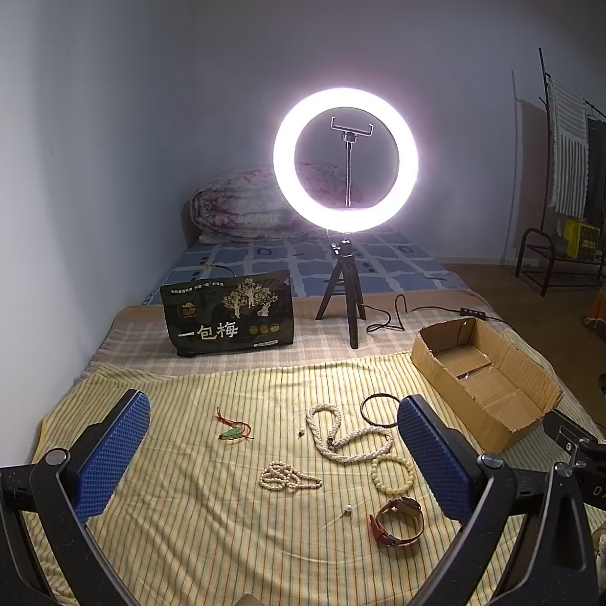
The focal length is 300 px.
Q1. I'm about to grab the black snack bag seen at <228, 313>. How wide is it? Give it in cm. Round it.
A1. approx. 14 cm

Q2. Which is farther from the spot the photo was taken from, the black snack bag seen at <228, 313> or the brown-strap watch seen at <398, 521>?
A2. the black snack bag

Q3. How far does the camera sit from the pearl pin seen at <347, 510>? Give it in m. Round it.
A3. approx. 0.28 m

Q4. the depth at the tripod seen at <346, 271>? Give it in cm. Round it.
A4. approx. 55 cm

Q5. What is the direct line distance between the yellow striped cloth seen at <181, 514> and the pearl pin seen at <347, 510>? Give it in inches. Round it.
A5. approx. 8 in

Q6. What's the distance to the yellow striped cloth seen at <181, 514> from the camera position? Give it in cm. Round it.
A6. approx. 28 cm

